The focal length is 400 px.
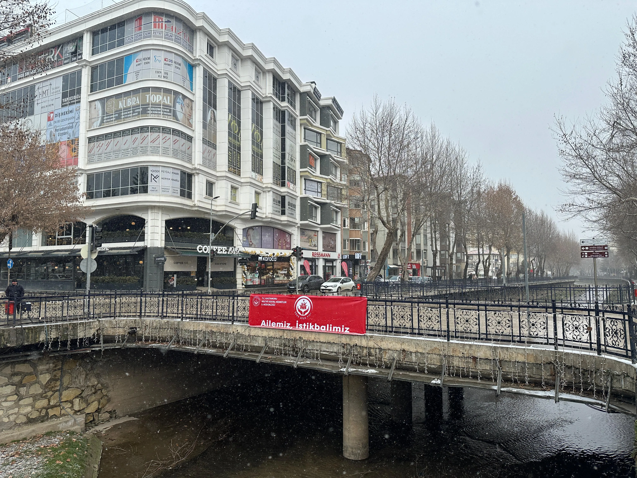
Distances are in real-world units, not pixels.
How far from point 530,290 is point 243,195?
87.1 ft

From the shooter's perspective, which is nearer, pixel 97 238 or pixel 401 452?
pixel 401 452

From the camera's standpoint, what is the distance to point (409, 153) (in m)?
25.8

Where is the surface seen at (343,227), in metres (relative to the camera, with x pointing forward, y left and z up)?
(60.31, -3.86, 1.82)

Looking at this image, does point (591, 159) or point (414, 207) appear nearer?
point (591, 159)

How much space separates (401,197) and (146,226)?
20155mm

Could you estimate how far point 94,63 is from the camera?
3381 centimetres

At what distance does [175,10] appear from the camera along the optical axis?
106 feet

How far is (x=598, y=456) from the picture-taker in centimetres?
1095

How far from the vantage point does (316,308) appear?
35.8 ft

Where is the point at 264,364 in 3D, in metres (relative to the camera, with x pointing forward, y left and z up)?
(17.80, 2.41, -5.63)

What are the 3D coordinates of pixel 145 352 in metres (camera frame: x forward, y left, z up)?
(14.23, 6.21, -4.06)

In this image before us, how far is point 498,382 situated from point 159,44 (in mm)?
34061

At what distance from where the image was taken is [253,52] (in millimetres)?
40438

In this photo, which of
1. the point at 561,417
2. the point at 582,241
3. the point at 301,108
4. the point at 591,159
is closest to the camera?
the point at 561,417

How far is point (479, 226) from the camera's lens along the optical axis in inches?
1683

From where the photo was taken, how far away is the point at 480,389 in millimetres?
17531

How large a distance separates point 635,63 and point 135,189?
3107cm

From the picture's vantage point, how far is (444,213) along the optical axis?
35969 millimetres

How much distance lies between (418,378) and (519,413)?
772 centimetres

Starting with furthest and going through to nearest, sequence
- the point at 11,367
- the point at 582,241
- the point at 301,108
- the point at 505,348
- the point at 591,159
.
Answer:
the point at 301,108
the point at 582,241
the point at 591,159
the point at 11,367
the point at 505,348

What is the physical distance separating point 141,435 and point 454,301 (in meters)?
10.2

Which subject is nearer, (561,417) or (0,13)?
(0,13)
